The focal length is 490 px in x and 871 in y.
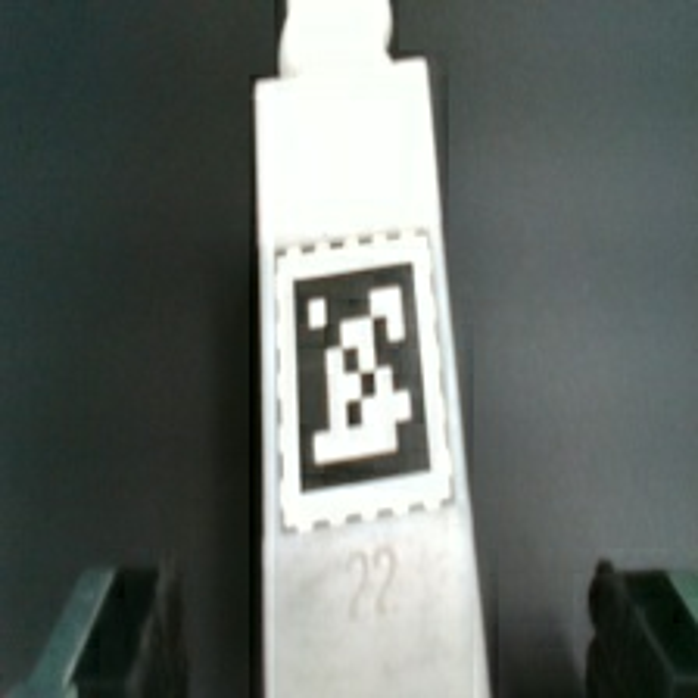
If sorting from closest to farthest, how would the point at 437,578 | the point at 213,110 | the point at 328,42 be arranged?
the point at 437,578, the point at 328,42, the point at 213,110

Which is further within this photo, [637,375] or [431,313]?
[637,375]

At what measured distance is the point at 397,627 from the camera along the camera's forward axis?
0.069 metres

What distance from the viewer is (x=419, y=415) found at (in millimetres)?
75

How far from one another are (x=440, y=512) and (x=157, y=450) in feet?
0.203

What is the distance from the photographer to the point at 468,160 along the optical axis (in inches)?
4.60

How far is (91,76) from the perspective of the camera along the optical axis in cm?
12.0

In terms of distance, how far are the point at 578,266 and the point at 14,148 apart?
0.433ft

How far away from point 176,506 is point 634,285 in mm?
103

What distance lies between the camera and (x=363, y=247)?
8.0cm

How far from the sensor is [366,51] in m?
0.095

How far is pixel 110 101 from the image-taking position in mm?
119

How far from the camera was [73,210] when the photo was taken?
11.3 centimetres

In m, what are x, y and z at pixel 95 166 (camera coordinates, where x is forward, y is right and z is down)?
(0.116, -0.061, -0.023)

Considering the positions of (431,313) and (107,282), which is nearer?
(431,313)

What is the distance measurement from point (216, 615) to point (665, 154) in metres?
0.117

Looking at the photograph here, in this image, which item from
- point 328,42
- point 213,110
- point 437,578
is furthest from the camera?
point 213,110

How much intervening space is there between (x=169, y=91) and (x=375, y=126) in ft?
0.201

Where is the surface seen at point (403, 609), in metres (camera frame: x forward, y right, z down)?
(0.069, 0.007, 0.021)

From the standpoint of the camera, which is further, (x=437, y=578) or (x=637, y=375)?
(x=637, y=375)

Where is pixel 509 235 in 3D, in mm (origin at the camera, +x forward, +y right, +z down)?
(113, 36, -14)

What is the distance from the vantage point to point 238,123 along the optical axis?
118 millimetres

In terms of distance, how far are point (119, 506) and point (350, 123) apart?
0.209 feet
